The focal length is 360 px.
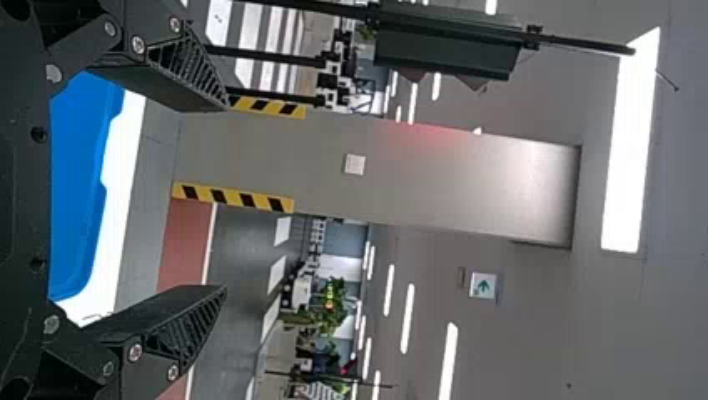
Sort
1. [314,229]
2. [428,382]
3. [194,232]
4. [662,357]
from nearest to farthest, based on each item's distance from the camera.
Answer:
[662,357]
[194,232]
[428,382]
[314,229]

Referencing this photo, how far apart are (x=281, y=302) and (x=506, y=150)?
25.225 feet

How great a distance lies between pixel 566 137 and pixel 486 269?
1608mm

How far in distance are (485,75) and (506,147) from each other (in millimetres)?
758

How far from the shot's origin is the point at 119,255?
568 millimetres

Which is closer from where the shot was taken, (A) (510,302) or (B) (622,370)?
(B) (622,370)

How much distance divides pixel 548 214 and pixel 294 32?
5.041 m

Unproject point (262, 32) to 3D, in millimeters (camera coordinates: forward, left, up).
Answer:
(4076, 1037, 1890)

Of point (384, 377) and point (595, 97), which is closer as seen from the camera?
point (595, 97)

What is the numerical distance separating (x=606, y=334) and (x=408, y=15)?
2014mm

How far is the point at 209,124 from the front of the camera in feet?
7.734

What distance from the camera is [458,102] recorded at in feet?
17.897

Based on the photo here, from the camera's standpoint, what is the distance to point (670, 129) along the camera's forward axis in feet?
5.838

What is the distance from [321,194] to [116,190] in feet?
6.007

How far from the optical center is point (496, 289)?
3.334 m

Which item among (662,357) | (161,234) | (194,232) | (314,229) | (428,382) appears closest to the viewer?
(662,357)

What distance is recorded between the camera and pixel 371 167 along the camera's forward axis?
2388 mm

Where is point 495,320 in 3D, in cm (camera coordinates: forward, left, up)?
(337.5, -131.8, -115.0)

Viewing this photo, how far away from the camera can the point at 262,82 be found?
162.94 inches

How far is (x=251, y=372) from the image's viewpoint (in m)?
5.975

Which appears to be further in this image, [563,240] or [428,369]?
[428,369]

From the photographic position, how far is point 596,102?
235.0 centimetres

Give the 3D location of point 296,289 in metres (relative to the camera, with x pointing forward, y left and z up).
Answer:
(8.939, 1.437, -2.247)
